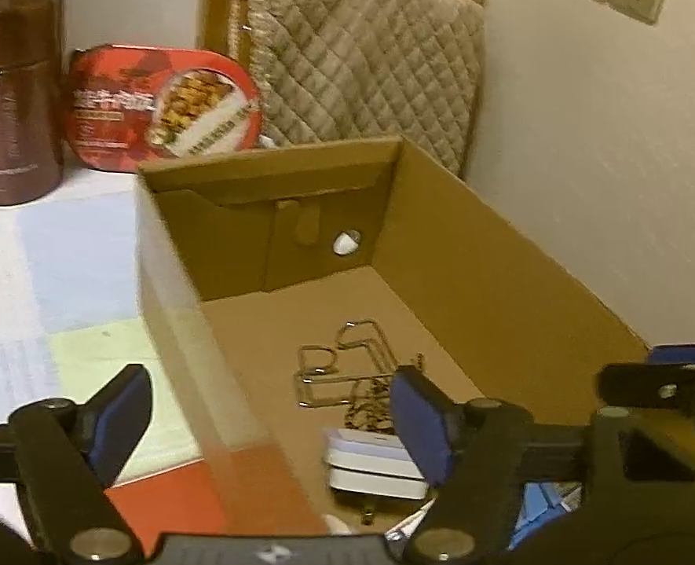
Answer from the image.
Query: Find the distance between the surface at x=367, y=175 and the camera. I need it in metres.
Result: roughly 0.447m
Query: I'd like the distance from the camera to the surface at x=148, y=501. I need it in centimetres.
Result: roughly 31.4cm
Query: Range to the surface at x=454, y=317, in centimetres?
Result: roughly 44.8cm
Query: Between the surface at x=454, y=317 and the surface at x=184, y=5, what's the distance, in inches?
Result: roughly 20.0in
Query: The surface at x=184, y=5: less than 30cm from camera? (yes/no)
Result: no
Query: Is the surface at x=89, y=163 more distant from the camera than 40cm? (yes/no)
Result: yes
